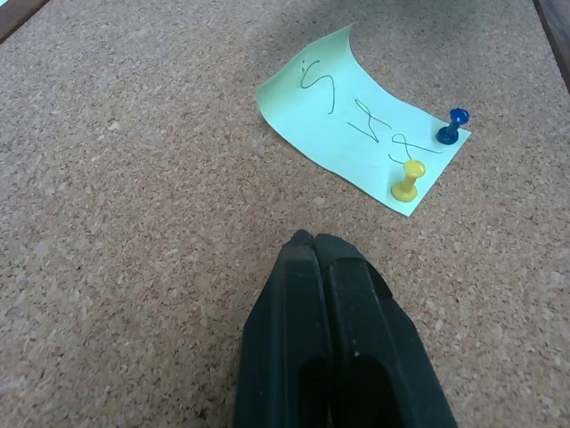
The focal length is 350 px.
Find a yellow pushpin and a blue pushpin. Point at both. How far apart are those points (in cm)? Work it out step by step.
Yellow pushpin: pixel (407, 181), depth ≈ 11.1 cm
Blue pushpin: pixel (453, 125), depth ≈ 12.5 cm
Gap across the image ≈ 3.0 cm
Depth gap = 12.5 - 11.1 = 1.4 cm
Straight-line distance = sqrt(gap across the image^2 + depth gap^2) = sqrt(3.0^2 + 1.4^2) = 3.3 cm
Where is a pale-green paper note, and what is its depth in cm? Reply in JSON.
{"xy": [356, 125], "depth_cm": 13.8}
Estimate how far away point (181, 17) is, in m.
0.180
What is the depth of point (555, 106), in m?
0.144
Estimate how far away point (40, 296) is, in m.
0.099
